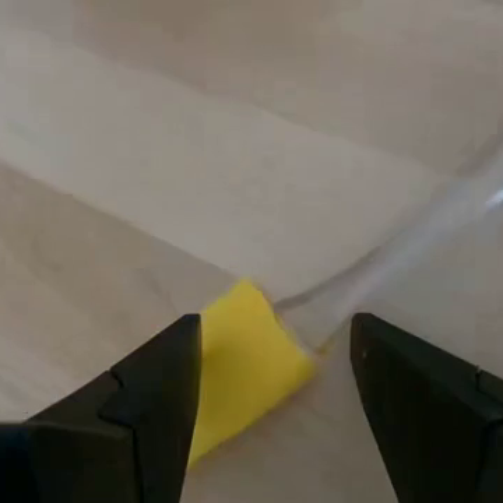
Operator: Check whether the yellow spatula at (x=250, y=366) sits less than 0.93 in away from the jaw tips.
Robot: yes
